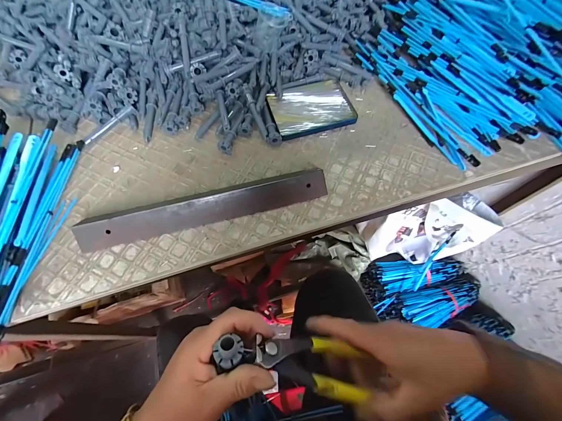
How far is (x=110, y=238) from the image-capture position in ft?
1.081

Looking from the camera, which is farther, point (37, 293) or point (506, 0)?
point (506, 0)

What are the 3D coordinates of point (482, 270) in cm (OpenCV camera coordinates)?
(65.9, 19.8, 86.9)

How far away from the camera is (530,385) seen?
0.715ft

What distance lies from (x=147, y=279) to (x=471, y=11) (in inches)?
24.84

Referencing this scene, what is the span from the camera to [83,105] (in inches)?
16.05

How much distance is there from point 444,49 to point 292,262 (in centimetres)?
76.5

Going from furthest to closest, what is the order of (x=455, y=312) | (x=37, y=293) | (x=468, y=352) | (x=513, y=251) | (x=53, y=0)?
(x=455, y=312)
(x=513, y=251)
(x=53, y=0)
(x=37, y=293)
(x=468, y=352)

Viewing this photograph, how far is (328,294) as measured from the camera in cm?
54.9

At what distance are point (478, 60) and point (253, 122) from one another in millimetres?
355

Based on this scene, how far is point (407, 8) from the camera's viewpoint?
466 mm

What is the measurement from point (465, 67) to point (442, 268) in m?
0.673

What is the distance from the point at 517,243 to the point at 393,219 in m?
0.340

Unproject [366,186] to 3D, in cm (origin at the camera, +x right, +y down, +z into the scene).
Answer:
(12.0, -3.4, 37.2)

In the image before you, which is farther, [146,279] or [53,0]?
[53,0]

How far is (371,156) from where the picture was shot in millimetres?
394

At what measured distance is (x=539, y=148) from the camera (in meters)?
0.393

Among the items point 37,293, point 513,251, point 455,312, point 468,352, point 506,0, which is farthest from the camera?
point 455,312

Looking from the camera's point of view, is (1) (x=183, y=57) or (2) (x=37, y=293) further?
(1) (x=183, y=57)

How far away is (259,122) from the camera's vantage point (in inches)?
15.77

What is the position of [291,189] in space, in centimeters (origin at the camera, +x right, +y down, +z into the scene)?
(1.5, -2.7, 35.4)

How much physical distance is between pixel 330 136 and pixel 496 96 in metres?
0.243

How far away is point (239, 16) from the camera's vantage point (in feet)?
1.448
